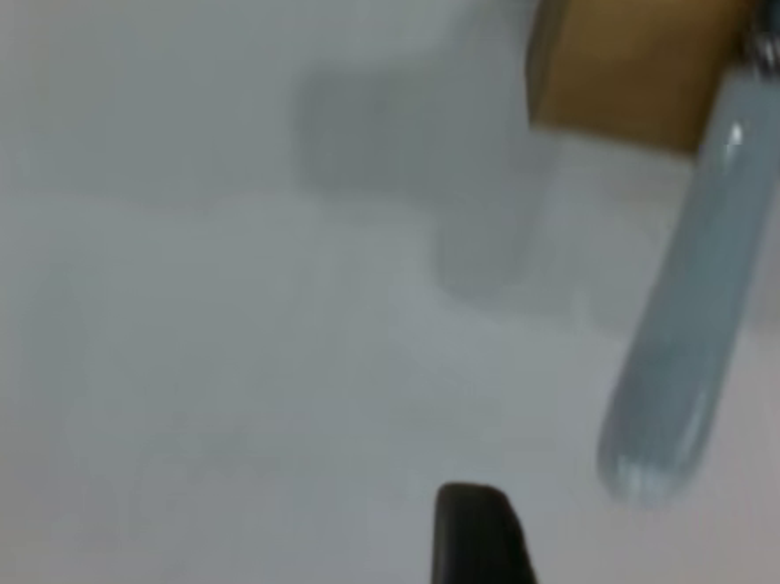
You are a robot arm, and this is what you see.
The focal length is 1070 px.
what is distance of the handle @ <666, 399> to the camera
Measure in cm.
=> around 14.2 cm
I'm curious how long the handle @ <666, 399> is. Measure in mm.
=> around 58 mm
